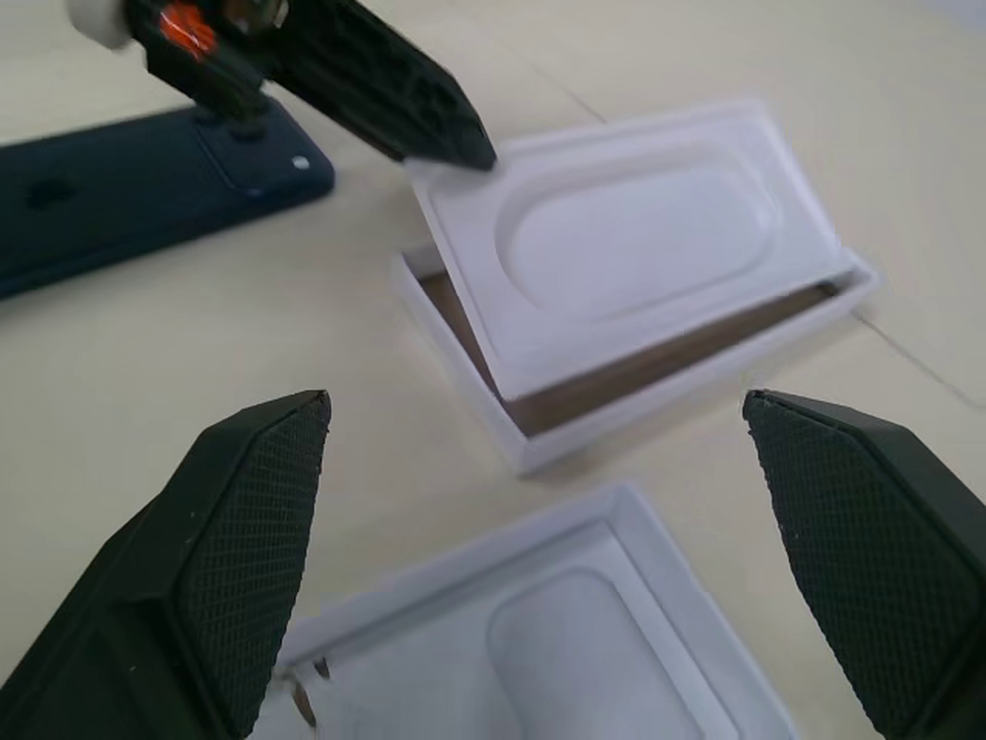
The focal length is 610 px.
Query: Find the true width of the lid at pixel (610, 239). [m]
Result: It's about 0.079 m across.
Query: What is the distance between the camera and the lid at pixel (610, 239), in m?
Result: Around 0.212 m.
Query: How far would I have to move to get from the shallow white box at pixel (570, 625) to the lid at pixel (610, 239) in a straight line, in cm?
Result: I'd say 12.7 cm.
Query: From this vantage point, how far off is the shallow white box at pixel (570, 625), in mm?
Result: Looks like 153 mm.
